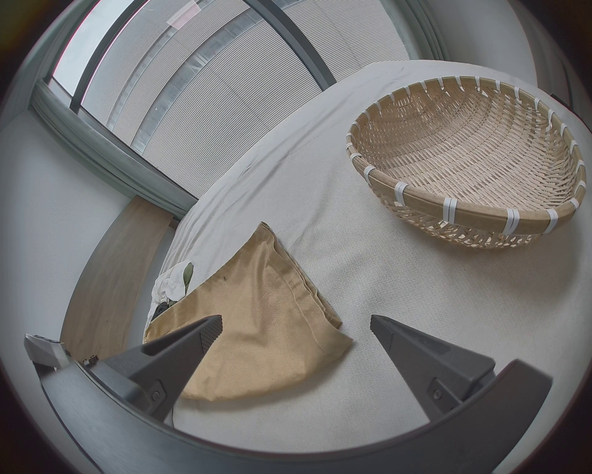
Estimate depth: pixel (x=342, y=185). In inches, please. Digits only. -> 9.5
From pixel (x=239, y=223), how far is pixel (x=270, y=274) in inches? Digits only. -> 9.4
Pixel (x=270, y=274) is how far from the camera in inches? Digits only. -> 8.8
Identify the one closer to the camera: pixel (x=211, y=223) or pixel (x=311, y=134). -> pixel (x=311, y=134)
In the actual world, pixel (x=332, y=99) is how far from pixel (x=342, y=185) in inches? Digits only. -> 23.0
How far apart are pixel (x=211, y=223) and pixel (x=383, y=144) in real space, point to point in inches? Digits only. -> 23.5
